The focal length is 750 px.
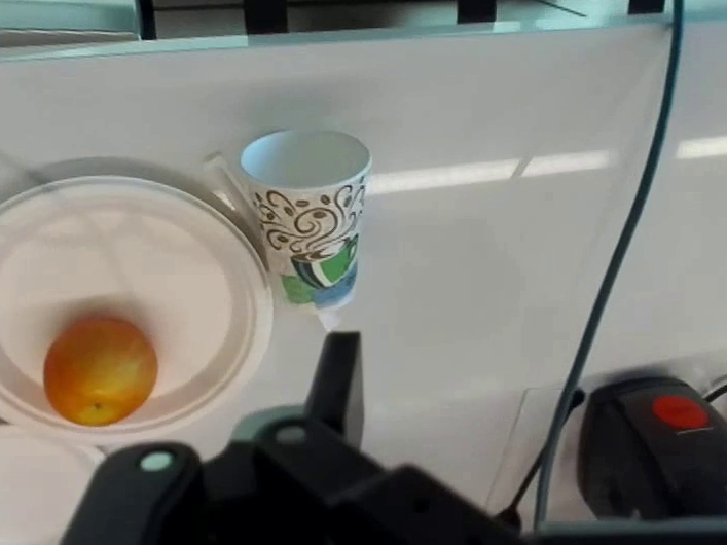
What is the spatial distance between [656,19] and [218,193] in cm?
37.1

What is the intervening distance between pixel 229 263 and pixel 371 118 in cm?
15.2

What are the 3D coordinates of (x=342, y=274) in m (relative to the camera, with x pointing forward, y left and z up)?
(0.534, 0.014, -0.001)

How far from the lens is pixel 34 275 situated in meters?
0.55

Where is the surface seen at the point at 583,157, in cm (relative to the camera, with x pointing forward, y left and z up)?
(62.1, -18.5, 9.7)

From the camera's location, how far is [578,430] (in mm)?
764

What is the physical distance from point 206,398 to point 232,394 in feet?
0.07

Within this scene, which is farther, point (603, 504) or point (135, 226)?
point (603, 504)

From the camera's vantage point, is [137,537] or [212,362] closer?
[137,537]

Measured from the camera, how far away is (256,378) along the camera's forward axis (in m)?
0.64

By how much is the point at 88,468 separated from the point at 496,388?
361 millimetres

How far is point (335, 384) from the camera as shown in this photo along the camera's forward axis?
0.14 m

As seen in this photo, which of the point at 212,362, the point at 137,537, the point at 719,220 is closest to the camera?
the point at 137,537

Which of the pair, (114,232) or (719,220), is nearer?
(114,232)

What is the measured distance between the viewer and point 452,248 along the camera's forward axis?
2.070 ft

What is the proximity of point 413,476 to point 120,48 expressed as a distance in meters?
0.48

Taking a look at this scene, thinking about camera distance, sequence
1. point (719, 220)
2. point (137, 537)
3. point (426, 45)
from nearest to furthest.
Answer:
point (137, 537) < point (426, 45) < point (719, 220)

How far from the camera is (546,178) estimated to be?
0.62 m

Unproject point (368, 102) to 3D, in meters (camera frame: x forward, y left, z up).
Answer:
(0.558, -0.004, 0.126)

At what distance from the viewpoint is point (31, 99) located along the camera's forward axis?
1.660 ft

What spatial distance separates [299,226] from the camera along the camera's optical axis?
50.0 centimetres

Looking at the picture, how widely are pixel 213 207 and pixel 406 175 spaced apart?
5.86 inches

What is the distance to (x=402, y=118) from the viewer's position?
569mm
